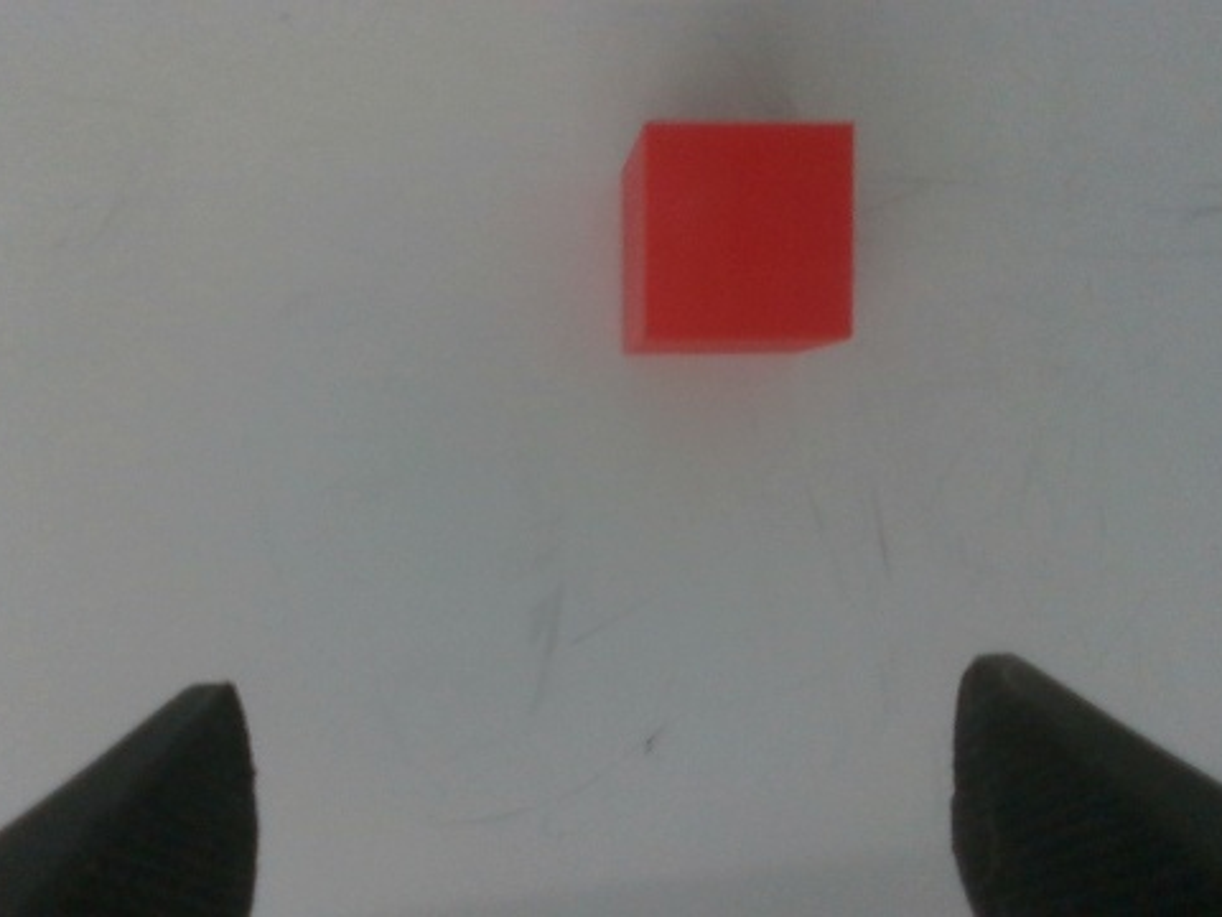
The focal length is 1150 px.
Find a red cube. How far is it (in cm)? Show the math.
Pixel: (739, 189)
Edges: (738, 123), (738, 350)
Apparent size = 350 − 123 = 227 px
Actual size ≈ 5.0 cm
Depth = focal length × actual size / apparent size = 1150 × 5.0 / 227 = 25.3 cm
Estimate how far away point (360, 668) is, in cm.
30.4
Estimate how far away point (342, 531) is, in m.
0.30
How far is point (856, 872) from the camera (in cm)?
31.7
